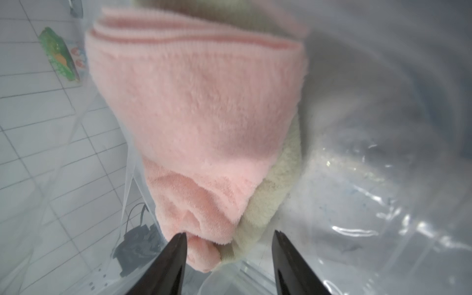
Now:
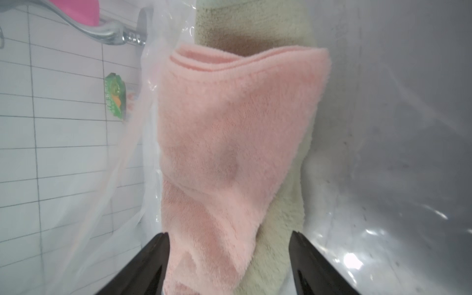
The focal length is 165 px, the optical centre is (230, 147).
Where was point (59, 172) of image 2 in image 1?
[39, 149]
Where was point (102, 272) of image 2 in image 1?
[118, 222]
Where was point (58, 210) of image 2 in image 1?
[54, 182]
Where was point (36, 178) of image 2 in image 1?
[19, 158]
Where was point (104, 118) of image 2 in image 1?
[60, 86]
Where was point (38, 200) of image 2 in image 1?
[31, 177]
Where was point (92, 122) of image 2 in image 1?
[48, 93]
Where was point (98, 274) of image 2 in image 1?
[114, 225]
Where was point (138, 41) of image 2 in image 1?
out of view
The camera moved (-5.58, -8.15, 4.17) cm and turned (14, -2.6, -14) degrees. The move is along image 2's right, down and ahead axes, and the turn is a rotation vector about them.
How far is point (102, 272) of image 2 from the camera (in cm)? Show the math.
In image 1: (118, 222)
Lens distortion: small, but non-square pixels can throw off triangulation
Estimated depth ≈ 57.3 cm
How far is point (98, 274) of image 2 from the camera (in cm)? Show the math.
In image 1: (114, 225)
Lens distortion: small, but non-square pixels can throw off triangulation
Estimated depth ≈ 56.6 cm
